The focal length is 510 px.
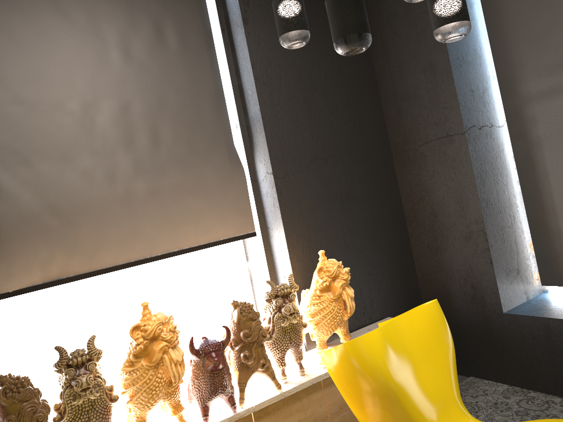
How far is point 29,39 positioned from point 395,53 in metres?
2.44

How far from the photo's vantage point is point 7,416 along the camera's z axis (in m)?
2.07

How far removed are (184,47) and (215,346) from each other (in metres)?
1.92

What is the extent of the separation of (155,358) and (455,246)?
2.23m

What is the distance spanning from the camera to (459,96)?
11.0 feet

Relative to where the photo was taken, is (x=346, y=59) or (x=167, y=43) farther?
(x=346, y=59)

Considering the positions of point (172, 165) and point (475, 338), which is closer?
point (172, 165)

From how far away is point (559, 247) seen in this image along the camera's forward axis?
3.45 metres

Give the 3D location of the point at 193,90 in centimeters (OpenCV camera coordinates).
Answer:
(-58, -80, 332)

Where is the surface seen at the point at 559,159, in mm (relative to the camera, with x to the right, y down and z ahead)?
(1806, -336, 3321)

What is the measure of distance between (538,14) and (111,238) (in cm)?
301

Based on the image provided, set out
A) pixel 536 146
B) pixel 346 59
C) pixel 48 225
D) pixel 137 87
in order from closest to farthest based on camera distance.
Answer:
pixel 48 225 < pixel 137 87 < pixel 536 146 < pixel 346 59

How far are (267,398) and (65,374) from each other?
1.02 m

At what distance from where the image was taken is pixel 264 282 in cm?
359

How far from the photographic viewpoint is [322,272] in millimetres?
2949

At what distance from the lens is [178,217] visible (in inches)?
126

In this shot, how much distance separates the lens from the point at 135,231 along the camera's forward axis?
3.05 metres

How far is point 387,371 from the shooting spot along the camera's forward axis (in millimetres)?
2237

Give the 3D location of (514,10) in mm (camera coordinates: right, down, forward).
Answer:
(1562, -1342, 3350)

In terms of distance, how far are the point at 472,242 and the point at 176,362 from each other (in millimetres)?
2135

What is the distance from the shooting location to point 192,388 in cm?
258

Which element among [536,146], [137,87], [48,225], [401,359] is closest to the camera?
[401,359]
